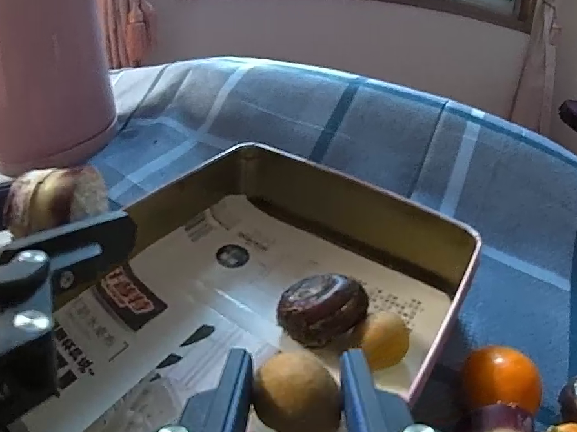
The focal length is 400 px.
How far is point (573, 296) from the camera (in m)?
0.209
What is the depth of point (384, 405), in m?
0.092
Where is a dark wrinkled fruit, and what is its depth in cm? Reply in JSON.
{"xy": [321, 307], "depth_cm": 16.0}
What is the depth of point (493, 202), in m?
0.250
